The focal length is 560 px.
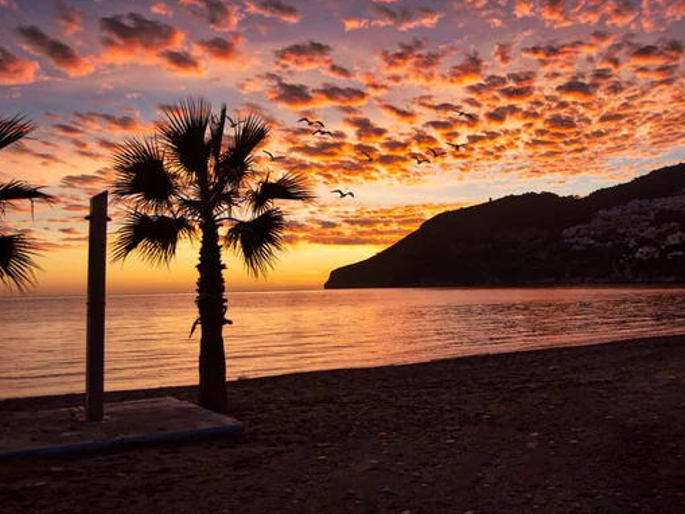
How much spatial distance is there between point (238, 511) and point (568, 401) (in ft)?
26.4

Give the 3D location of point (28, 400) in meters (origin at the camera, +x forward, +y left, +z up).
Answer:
(15.27, 8.46, -3.87)

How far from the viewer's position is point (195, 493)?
6.58 metres

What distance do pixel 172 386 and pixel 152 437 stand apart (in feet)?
28.5

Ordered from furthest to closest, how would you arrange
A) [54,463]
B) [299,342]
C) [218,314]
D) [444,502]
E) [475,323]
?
[475,323] > [299,342] > [218,314] > [54,463] > [444,502]

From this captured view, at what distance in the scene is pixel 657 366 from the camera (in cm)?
1538

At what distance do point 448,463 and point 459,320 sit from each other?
45593 mm

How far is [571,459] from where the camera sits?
299 inches

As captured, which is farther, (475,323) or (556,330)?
(475,323)

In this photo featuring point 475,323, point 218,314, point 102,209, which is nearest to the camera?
point 102,209

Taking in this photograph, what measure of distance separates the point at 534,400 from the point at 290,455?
6.05m

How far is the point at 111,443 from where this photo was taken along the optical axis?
8.17 m

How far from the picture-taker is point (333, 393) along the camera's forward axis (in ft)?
45.3

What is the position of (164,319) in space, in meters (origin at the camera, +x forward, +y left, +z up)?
(71.26, 22.48, -7.94)

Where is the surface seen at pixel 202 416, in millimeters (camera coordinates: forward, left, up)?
(9767, 2433, -2776)

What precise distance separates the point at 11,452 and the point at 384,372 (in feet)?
38.5

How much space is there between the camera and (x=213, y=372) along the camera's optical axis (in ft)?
36.7

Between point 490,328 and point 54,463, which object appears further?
point 490,328

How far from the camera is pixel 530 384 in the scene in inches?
550

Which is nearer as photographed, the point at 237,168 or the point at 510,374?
the point at 237,168

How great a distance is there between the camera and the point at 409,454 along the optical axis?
323 inches

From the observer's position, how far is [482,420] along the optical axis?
10.2m

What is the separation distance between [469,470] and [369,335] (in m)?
32.9
